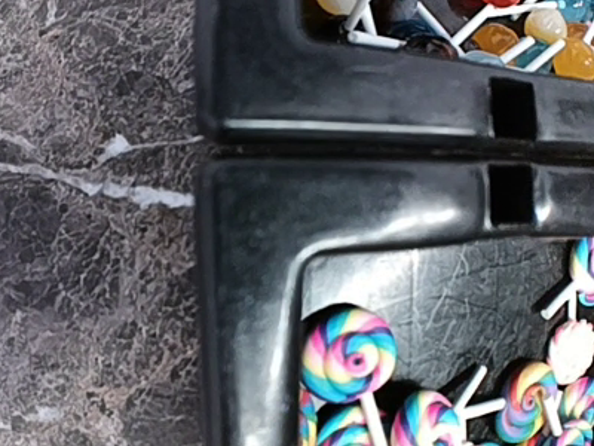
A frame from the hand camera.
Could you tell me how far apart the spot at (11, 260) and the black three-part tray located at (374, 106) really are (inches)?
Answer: Estimated: 6.0 inches.
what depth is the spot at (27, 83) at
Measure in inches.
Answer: Roughly 6.1 inches from the viewpoint.
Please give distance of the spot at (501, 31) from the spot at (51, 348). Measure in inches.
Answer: roughly 7.0 inches
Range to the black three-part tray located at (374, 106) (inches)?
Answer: 1.9 inches.
